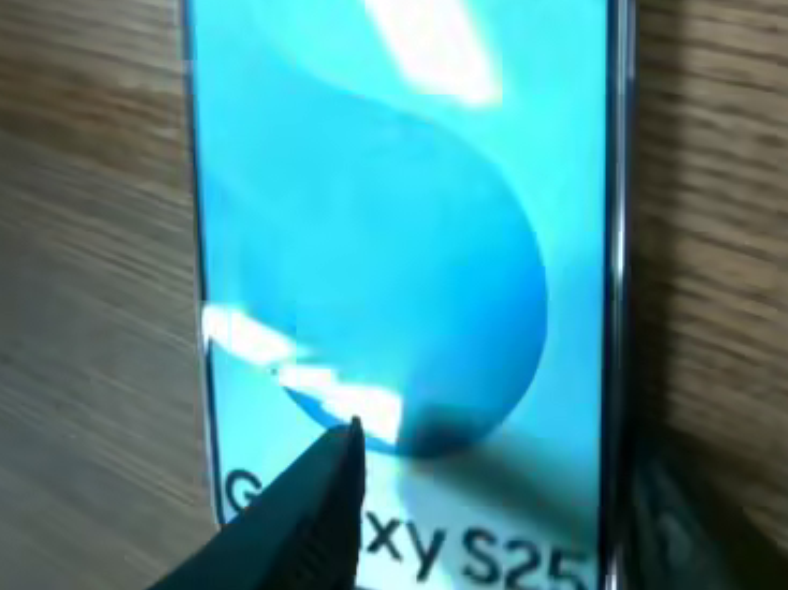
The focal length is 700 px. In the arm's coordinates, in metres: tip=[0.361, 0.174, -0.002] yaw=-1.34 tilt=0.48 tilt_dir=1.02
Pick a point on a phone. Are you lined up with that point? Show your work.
Phone: at (409, 11)
Spot straight below the gripper: (494, 459)
Gap right in the picture ≈ -0.013 m
Gap up in the picture ≈ 0.059 m
Picture right, in the arm's axes = (cos(yaw), sin(yaw)) = (cos(-1.34), sin(-1.34)) = (0.229, -0.973)
Picture up, in the arm's axes = (-sin(yaw), cos(yaw)) = (0.973, 0.229)
Move = gap right × picture right + gap up × picture up = -0.013 × (0.229, -0.973) + 0.059 × (0.973, 0.229) = (0.054, 0.026) m
Target = tip + move = (0.361, 0.174) + (0.054, 0.026) = (0.415, 0.200) m
Distance to move = √(0.054² + 0.026²) = 0.060 m
Lined up (within 0.02 m)? 0.060 ≥ 0.02, so no
